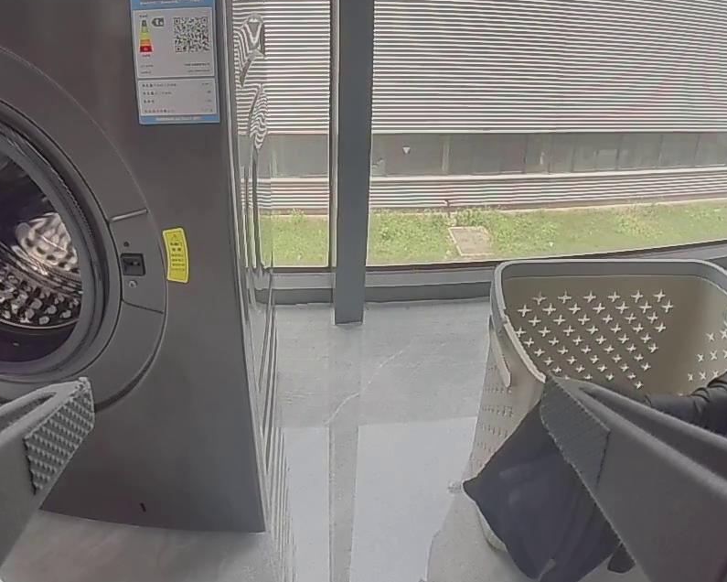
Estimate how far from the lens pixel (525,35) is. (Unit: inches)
I'd estimate 36.7 inches.

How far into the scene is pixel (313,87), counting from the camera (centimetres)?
92.5 centimetres from the camera.

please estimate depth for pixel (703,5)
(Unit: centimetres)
About 93.8 centimetres from the camera.

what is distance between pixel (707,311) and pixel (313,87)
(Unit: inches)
~32.7 inches

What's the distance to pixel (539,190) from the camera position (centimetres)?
Close to 116.8 centimetres.

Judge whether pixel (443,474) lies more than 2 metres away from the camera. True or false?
False

